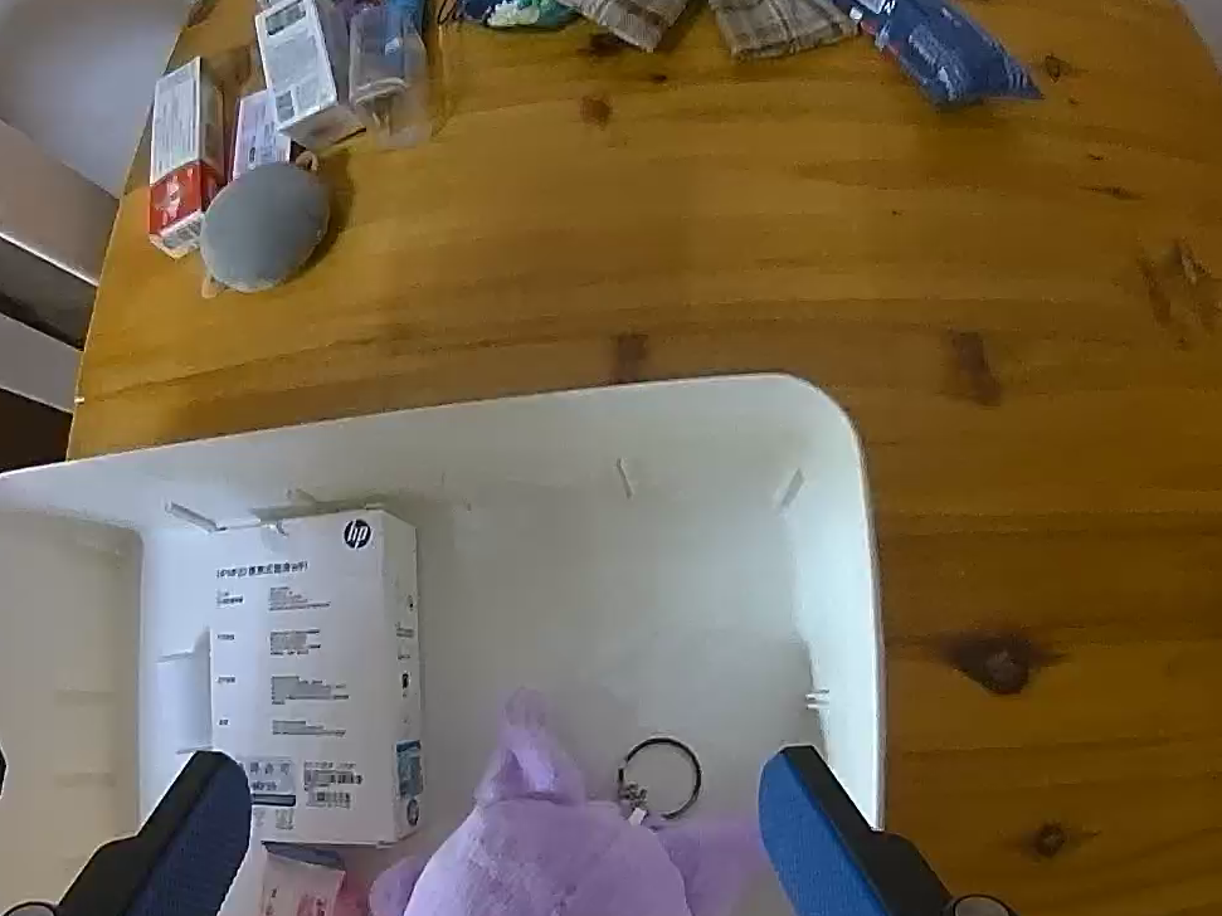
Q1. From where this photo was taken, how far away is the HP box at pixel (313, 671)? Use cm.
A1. Around 25.5 centimeters.

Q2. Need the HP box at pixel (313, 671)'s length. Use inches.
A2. Approximately 4.4 inches.

